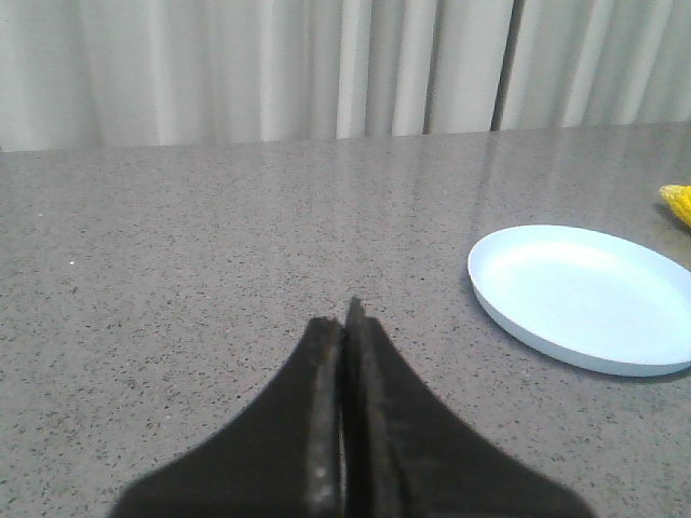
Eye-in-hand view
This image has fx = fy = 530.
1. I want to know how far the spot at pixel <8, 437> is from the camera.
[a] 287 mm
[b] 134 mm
a
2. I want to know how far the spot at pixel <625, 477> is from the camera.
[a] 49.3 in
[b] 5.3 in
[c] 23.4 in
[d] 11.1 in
d
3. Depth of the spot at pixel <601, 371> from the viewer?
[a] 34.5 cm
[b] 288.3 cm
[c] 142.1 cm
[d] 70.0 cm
a
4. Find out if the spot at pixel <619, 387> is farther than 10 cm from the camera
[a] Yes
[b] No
a
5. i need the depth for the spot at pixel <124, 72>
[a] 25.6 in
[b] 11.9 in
a
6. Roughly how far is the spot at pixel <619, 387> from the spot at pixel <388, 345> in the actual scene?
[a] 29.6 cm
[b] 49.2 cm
a
